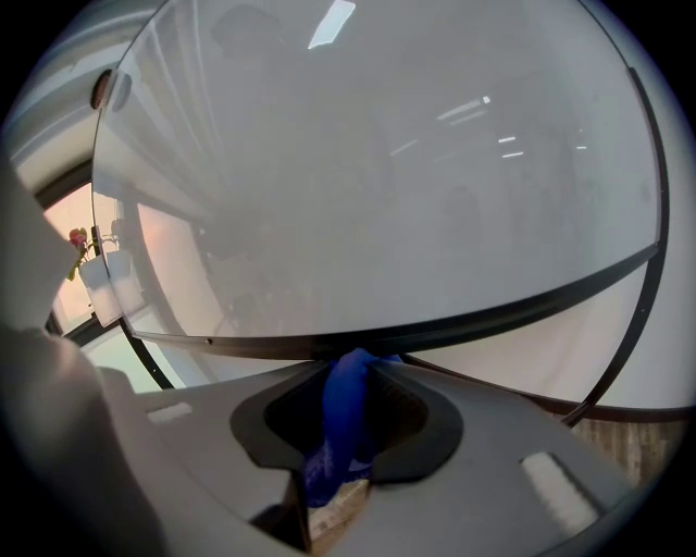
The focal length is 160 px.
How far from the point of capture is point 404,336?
0.099m

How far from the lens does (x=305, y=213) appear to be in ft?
0.242

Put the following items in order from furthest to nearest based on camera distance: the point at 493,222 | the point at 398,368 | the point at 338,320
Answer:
the point at 338,320 → the point at 398,368 → the point at 493,222

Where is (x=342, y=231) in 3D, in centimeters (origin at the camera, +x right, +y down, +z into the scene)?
(-0.4, -2.1, 7.5)

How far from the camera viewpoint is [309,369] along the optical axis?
87 mm

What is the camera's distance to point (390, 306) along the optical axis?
9.9 centimetres

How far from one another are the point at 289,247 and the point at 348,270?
1.38 inches

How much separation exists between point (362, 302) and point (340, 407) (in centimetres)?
6.2

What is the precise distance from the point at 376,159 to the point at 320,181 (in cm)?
2.7

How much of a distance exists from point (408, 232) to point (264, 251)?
7.4 centimetres

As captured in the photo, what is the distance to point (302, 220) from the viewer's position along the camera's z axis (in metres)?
0.075

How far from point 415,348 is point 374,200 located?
9.0 cm

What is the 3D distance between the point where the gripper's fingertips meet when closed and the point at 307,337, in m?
0.025

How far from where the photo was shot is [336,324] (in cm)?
10.4

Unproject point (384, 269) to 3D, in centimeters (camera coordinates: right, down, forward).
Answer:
(1.7, -0.4, 8.0)

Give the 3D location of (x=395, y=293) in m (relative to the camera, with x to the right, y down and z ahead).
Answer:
(0.026, 0.009, 0.093)

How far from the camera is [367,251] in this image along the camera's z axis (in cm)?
7.6

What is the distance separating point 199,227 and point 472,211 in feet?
0.507

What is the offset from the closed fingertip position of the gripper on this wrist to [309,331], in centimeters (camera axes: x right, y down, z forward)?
(-2.1, -1.6, 0.1)

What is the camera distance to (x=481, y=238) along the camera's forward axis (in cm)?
6.6

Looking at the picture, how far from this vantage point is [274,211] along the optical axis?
7.5 cm

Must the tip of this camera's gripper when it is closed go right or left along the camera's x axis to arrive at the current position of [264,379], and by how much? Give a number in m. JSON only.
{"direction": "left", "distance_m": 0.036}

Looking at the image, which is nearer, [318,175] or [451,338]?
[318,175]

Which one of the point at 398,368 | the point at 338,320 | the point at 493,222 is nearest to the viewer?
the point at 493,222

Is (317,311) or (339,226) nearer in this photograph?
(339,226)

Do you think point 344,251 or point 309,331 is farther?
point 309,331
